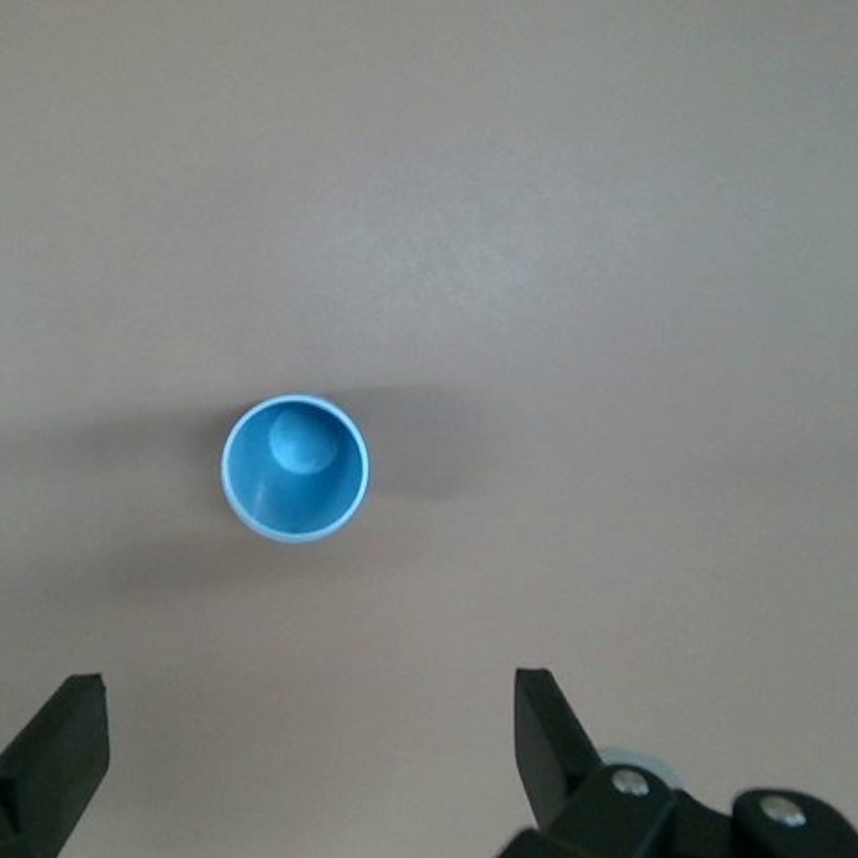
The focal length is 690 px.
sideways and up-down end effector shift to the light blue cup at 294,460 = Left: 3 cm / up: 1 cm
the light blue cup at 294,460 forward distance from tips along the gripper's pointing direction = 30 cm
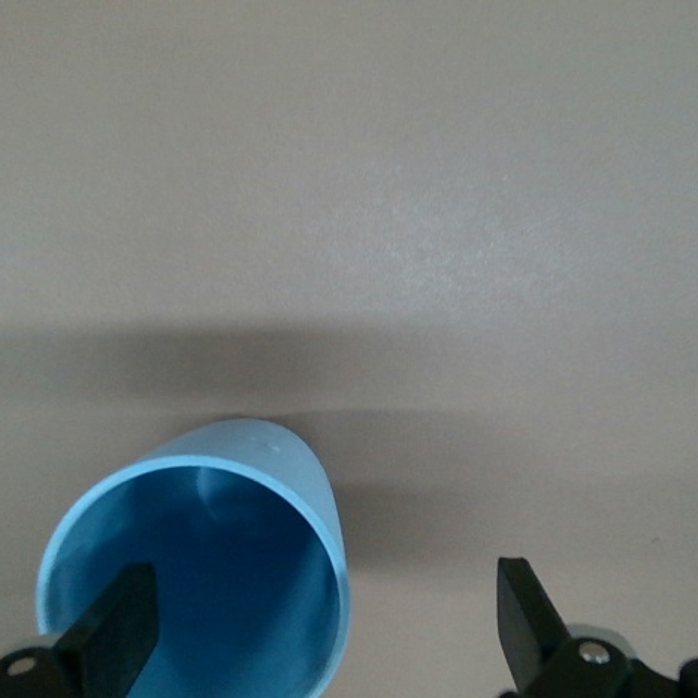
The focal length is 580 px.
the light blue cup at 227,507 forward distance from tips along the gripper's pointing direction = 7 cm
